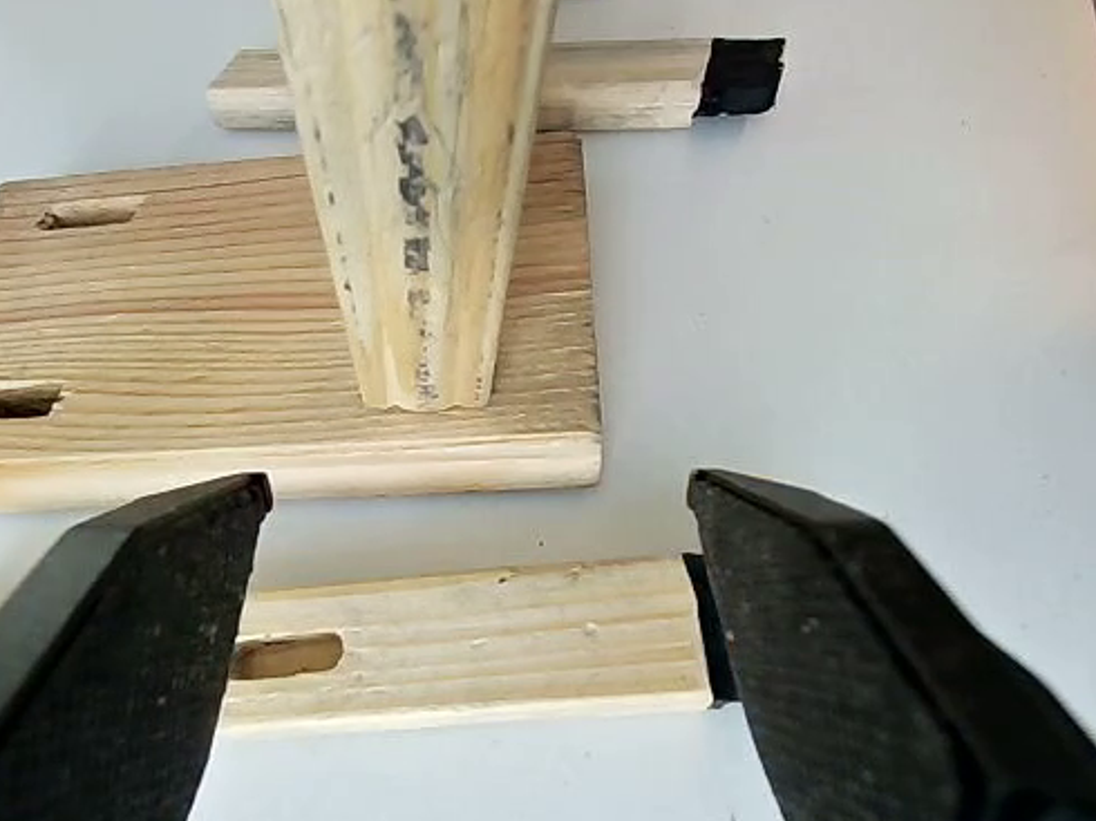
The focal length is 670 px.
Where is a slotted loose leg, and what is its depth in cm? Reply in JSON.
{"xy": [394, 649], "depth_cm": 16.0}
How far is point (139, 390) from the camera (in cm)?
20.7
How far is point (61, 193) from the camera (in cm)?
25.8
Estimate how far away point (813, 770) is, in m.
0.069
